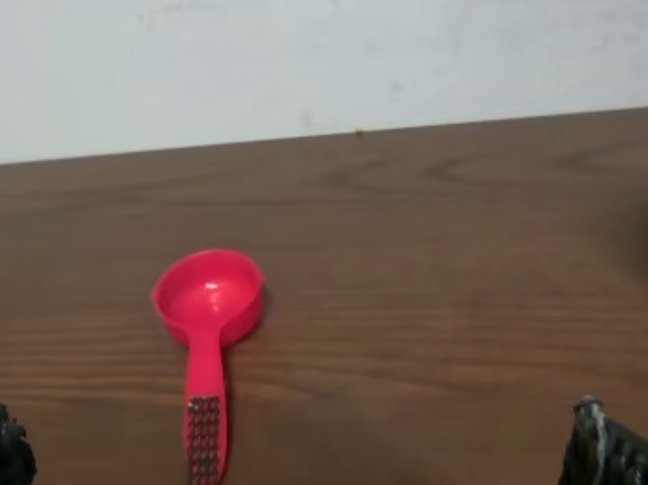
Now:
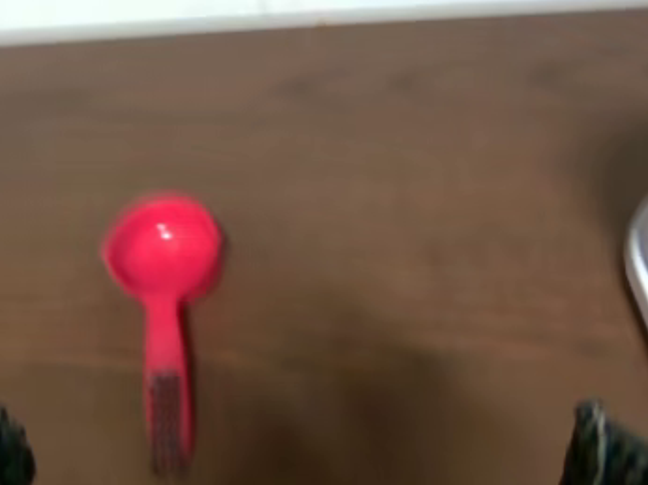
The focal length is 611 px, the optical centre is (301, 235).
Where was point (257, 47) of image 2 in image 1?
[301, 152]
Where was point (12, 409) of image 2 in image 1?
[50, 436]
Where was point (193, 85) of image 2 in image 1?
[242, 180]
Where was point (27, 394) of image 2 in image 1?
[66, 423]
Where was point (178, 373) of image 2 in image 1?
[218, 396]
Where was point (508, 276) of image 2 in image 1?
[550, 317]
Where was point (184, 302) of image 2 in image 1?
[226, 339]
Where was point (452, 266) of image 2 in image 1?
[492, 310]
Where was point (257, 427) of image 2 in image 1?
[296, 451]
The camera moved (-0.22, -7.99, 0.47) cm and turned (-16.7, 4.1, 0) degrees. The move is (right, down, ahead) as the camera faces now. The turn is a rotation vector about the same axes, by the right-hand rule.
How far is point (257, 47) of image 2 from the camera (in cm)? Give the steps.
In image 1: (301, 152)
Lens distortion: small
Corrected for the turn = (301, 152) rotated by (16.7, -4.1, 0) degrees = (255, -43)
Parallax in y = -43 - 47 = -90 px
Pixels from centre = -43 - 235 = -278 px
Depth = (focal length * move down - pixels from centre * move ahead) / parallax = (611 * (-7.99) - (-278) * 0.47) / (-90) = (-4881.89 - (-130.66)) / (-90) = -4751.23 / (-90) = 52.8 cm
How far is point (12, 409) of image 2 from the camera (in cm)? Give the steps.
In image 1: (50, 436)
Lens distortion: small
Corrected for the turn = (50, 436) rotated by (16.7, -4.1, 0) degrees = (12, 254)
Parallax in y = 254 - 409 = -155 px
Pixels from centre = 254 - 235 = 19 px
Depth = (focal length * move down - pixels from centre * move ahead) / parallax = (611 * (-7.99) - 19 * 0.47) / (-155) = (-4881.89 - 8.93) / (-155) = -4890.82 / (-155) = 31.6 cm
